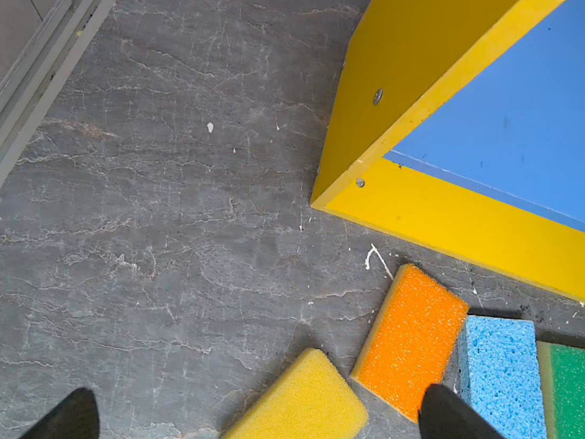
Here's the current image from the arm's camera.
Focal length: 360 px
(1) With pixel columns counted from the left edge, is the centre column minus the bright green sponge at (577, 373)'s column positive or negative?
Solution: Negative.
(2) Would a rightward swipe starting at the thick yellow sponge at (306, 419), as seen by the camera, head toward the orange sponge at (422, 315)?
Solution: Yes.
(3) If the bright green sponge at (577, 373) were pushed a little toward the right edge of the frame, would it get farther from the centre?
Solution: Yes.
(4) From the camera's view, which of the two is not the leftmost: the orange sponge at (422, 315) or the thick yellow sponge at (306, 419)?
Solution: The orange sponge.
